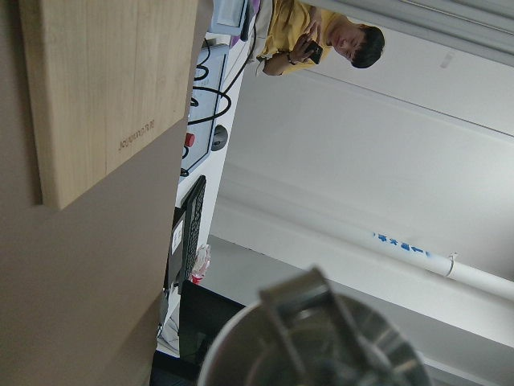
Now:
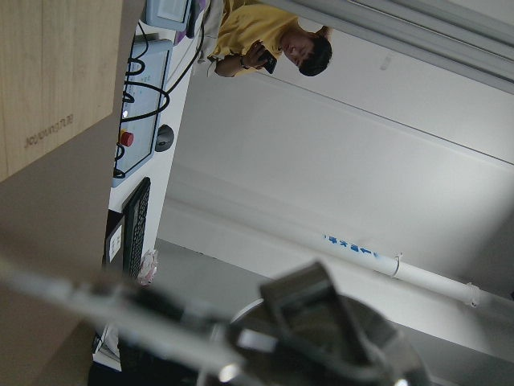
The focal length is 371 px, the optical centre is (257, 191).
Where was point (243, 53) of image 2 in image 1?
[291, 49]
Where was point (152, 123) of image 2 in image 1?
[210, 124]
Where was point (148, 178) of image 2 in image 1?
[204, 176]
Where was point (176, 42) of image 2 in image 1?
[231, 45]
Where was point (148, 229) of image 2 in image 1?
[202, 225]
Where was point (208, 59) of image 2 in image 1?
[257, 59]
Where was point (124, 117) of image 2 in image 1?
[190, 119]
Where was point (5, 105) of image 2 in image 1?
[107, 114]
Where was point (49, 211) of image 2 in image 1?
[131, 205]
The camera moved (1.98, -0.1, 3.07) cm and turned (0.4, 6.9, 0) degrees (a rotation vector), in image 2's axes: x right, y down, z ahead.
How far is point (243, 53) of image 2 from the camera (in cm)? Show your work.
Match in image 1: (291, 49)
Lens distortion: small
Corrected for the turn = (291, 49) rotated by (-0.4, -6.9, 0) degrees = (246, 52)
Shift in x = 246 - 243 = 3 px, too small to triangulate
Depth by eye ≈ 195.9 cm
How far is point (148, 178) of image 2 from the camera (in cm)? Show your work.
Match in image 1: (204, 176)
Lens distortion: small
Corrected for the turn = (204, 176) rotated by (-0.4, -6.9, 0) degrees = (157, 178)
Shift in x = 157 - 148 = 9 px, too small to triangulate
Depth by eye ≈ 109.2 cm
